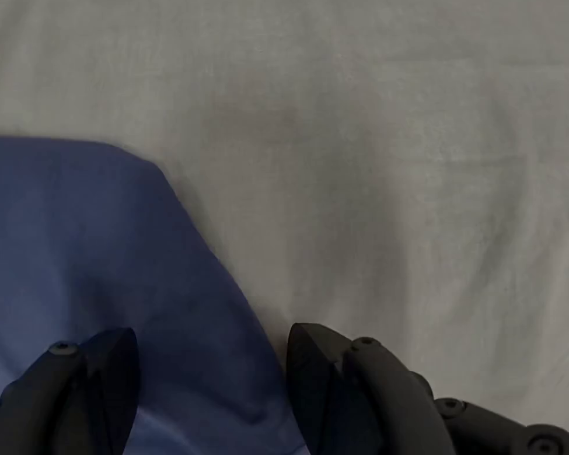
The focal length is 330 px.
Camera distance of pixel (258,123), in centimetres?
That's 12.3 centimetres.

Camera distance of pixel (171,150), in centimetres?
That's 11.6 centimetres.

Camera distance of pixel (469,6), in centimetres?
That's 16.6 centimetres.

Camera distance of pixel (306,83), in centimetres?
That's 13.1 centimetres.

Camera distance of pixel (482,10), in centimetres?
That's 16.7 centimetres.

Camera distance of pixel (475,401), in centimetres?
That's 10.8 centimetres.

